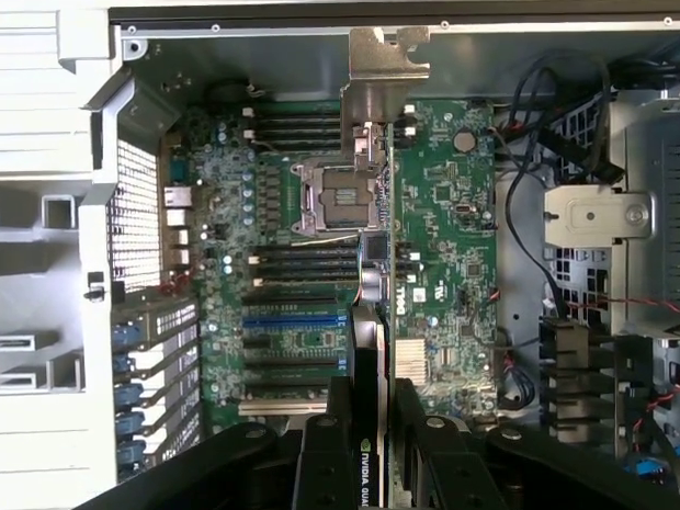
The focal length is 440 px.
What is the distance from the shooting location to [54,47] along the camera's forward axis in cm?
42.5

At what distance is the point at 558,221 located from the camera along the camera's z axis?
1.090 ft

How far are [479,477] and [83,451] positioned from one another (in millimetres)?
479

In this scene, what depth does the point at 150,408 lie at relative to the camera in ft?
1.004

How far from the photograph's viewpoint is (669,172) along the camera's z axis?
325mm

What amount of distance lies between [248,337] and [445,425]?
12.59 inches

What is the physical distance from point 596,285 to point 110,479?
385 mm

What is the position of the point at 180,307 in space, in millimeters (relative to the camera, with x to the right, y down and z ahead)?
(-134, 44, 363)

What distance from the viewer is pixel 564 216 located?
1.090ft

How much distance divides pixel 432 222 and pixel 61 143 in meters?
0.373

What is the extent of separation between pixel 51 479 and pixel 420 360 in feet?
1.293

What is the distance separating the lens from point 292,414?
0.402 meters

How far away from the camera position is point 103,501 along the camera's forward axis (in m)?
0.080

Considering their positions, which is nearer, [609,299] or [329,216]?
[609,299]

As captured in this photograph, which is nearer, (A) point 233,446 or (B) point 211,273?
(A) point 233,446

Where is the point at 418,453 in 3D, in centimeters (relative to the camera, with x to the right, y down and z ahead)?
(1.9, 4.8, 10.3)

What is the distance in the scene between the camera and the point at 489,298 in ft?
1.355

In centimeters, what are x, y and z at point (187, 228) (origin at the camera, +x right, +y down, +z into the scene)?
(-14.1, -2.4, 39.8)

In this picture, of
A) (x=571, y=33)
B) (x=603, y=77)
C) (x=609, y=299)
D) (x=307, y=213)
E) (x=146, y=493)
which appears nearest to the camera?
(x=146, y=493)

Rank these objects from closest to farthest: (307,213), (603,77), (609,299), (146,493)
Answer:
1. (146,493)
2. (603,77)
3. (609,299)
4. (307,213)

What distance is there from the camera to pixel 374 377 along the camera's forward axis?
14.2 centimetres

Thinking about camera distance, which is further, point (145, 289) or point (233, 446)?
point (145, 289)

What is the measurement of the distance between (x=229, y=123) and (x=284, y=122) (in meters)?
0.051
